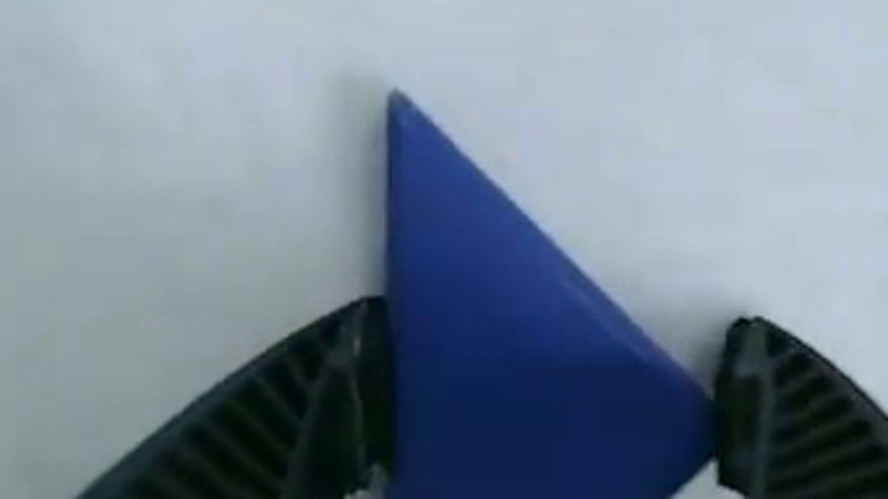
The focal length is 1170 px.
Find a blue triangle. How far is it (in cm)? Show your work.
Pixel: (502, 385)
Endpoints: (390, 419), (711, 419)
Apparent span = 711 - 390 = 321 px
Physical span ≈ 3.4 cm
Distance from the camera = focal length × physical span / apparent span = 1170 × 3.4 / 321 = 12.4 cm
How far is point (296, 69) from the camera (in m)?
0.129
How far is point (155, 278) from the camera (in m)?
0.132
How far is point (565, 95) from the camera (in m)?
0.131
